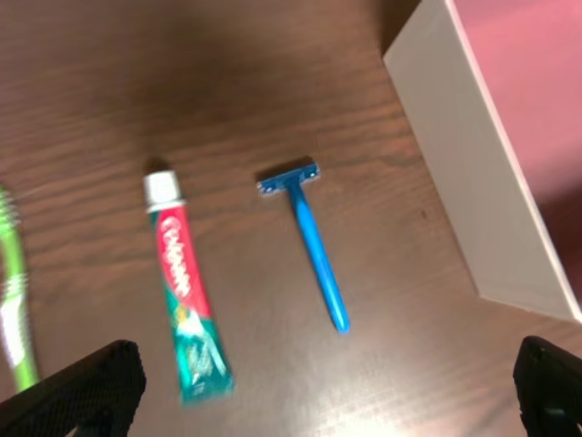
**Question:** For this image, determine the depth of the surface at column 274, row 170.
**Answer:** About 269mm.

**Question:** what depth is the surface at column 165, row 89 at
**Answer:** About 268mm.

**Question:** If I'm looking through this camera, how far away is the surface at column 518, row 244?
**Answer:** About 202mm.

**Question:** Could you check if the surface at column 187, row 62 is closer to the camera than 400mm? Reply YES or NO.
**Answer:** YES.

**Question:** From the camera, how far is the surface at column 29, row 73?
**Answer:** About 264mm.

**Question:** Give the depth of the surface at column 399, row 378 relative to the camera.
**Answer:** About 266mm.

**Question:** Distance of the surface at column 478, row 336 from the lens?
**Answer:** About 272mm.

